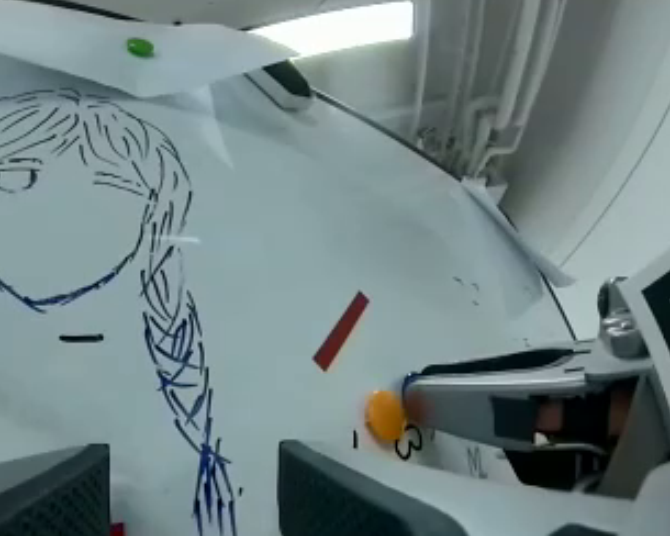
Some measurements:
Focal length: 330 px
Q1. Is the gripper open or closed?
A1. Open, with its jaws apart

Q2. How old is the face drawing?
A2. I can't tell from the photo how long ago it was drawn.

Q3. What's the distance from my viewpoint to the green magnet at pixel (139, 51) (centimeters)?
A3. 26.0 centimetres

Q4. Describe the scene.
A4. A whitish board fills most of the view, with a marker drawing of a face and a long braid on the left. A green magnet sits on a sheet of paper at the top, and a red strip and a round orange piece are on the board near a grey mechanical arm on the right. Two dark gripper fingers show at the bottom, and there are pipes and a bright light in the background.

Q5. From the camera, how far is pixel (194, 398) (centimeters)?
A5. 12.1 centimetres

